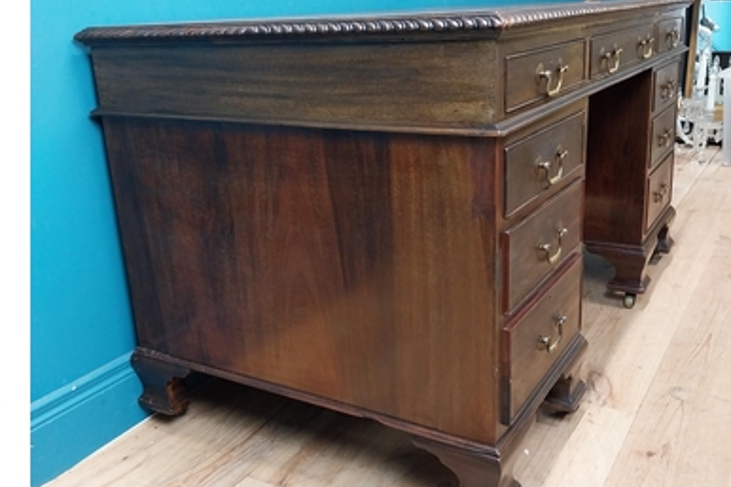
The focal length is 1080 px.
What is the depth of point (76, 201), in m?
2.040
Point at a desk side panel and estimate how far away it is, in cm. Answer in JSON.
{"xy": [317, 262], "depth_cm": 189.9}
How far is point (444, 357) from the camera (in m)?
1.813
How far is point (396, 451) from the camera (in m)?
2.090
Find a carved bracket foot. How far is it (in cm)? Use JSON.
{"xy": [478, 480], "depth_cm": 182.2}
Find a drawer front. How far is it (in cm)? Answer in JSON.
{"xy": [542, 336], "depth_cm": 192.7}
